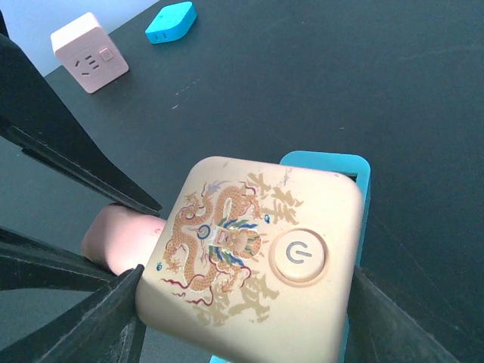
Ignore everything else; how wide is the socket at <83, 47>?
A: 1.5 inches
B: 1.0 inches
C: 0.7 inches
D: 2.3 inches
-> D
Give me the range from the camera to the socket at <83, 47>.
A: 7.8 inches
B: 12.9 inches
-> B
